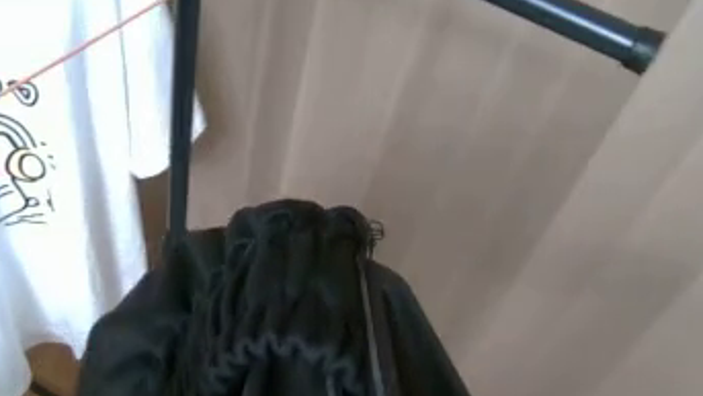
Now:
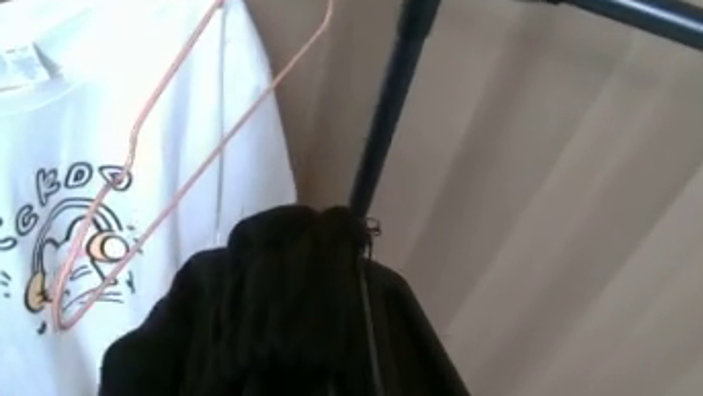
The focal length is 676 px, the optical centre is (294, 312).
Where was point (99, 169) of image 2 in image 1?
[7, 84]
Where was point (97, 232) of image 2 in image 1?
[13, 150]
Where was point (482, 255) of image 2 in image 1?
[407, 236]
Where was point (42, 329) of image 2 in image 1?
out of view
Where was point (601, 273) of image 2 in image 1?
[518, 266]
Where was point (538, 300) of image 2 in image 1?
[464, 290]
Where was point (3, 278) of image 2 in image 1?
out of view
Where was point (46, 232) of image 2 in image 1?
out of view
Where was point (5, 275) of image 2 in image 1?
out of view
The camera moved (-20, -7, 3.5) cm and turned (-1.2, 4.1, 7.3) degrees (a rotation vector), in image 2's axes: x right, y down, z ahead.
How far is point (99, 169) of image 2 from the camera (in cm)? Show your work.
Match in image 1: (7, 84)
Lens distortion: small
Corrected for the turn = (7, 84) rotated by (1.2, -4.1, -7.3) degrees = (-83, 103)
Shift in x = -83 − 99 = -182 px
Pixels from centre = -83 − 294 = -377 px
Depth = (focal length × move right − pixels from centre × move ahead) ÷ shift = (676 × (-20) − (-377) × 3.5) ÷ (-182) = (-13520 − (-1319.5)) ÷ (-182) = -12200.5 ÷ (-182) = 67.0 cm
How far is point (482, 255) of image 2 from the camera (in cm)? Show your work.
Match in image 1: (407, 236)
Lens distortion: small
Corrected for the turn = (407, 236) rotated by (1.2, -4.1, -7.3) degrees = (347, 212)
Shift in x = 347 − 482 = -135 px
Pixels from centre = 347 − 294 = 53 px
Depth = (focal length × move right − pixels from centre × move ahead) ÷ shift = (676 × (-20) − 53 × 3.5) ÷ (-135) = (-13520 − 185.5) ÷ (-135) = -13705.5 ÷ (-135) = 101.5 cm
